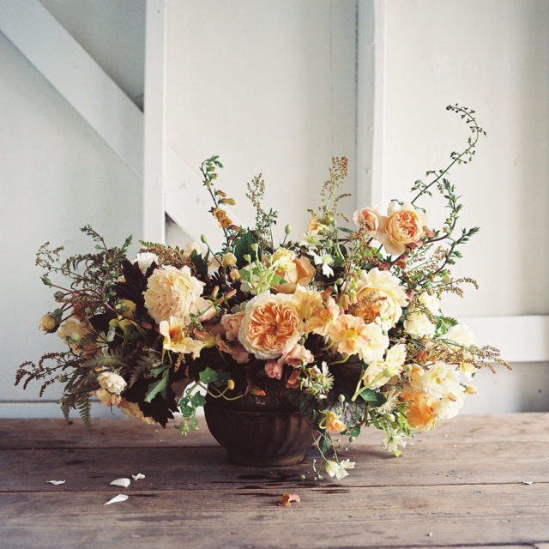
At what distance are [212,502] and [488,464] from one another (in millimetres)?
551

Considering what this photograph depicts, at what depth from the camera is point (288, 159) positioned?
1.54 meters

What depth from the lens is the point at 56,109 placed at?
4.88ft

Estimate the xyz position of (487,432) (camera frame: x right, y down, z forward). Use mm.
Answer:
(505, 375, 1247)

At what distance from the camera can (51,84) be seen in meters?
1.45

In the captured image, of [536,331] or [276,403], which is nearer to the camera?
[276,403]

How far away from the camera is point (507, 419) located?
1.36 m

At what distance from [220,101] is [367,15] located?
47cm

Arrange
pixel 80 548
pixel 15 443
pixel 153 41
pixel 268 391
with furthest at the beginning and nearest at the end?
pixel 153 41, pixel 15 443, pixel 268 391, pixel 80 548

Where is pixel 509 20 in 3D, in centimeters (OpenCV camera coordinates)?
(71, -77, 159)

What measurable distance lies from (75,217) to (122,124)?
0.30 m

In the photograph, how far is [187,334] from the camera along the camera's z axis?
841 millimetres

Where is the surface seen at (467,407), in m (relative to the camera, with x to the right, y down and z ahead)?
(0.59, 0.40, 1.61)

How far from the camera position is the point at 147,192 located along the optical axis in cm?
139

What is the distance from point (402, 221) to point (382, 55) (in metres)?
0.77

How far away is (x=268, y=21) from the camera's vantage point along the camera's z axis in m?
1.52

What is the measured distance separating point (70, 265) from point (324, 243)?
2.69ft

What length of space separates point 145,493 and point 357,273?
503 mm

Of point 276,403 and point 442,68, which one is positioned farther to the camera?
point 442,68

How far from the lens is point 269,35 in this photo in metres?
1.53

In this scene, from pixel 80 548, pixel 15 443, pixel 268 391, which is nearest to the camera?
pixel 80 548

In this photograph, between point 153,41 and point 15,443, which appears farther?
point 153,41

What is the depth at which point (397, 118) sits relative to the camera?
157cm
